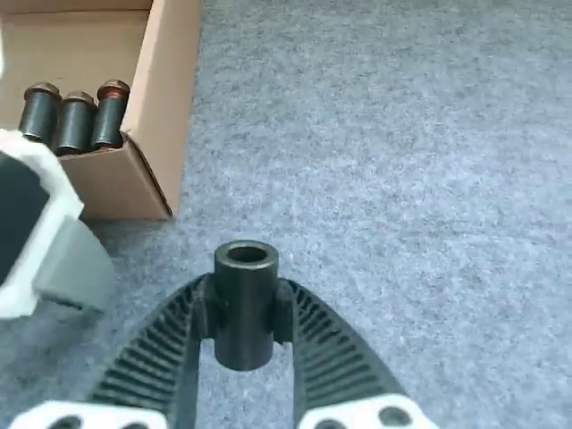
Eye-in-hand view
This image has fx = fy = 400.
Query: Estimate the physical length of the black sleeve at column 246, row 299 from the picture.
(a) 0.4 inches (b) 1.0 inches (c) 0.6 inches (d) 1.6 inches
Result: (d)
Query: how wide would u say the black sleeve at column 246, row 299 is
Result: 0.7 inches
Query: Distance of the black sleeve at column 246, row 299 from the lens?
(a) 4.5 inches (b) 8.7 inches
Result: (a)
